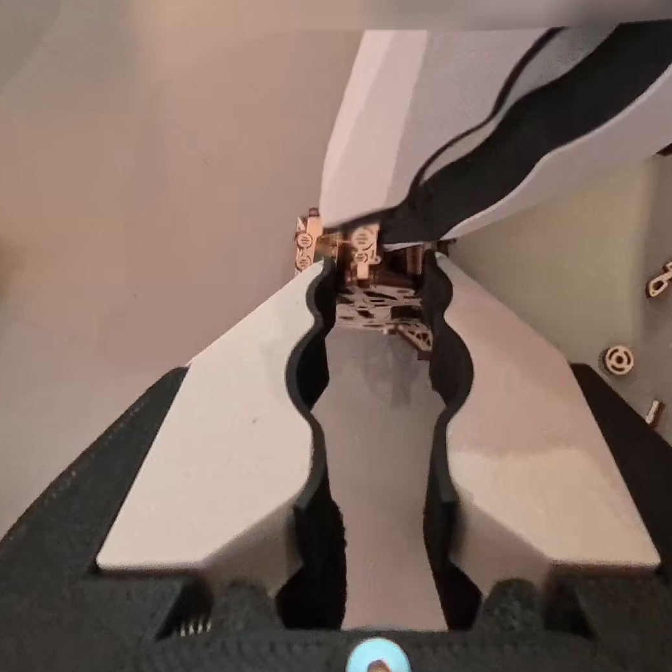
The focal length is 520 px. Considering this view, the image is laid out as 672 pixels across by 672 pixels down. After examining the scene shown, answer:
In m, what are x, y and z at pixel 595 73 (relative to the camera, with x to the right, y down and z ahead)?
(0.048, -0.049, 0.090)

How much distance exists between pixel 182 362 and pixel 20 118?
132 mm

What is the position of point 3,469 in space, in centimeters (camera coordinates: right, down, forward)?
(-13.6, 5.5, 23.2)

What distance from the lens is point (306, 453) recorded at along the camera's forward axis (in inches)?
3.08

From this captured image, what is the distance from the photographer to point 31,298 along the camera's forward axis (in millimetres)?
237

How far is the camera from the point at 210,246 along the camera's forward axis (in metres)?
0.237

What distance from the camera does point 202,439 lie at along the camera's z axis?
82mm

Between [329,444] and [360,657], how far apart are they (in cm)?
17.7

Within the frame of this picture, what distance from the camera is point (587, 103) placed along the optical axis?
0.090m

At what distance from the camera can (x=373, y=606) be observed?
224 millimetres

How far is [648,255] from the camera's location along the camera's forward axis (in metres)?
0.231

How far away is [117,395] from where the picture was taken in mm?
233

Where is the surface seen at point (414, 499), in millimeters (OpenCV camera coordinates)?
(35, 71, 226)

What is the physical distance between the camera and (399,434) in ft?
0.750
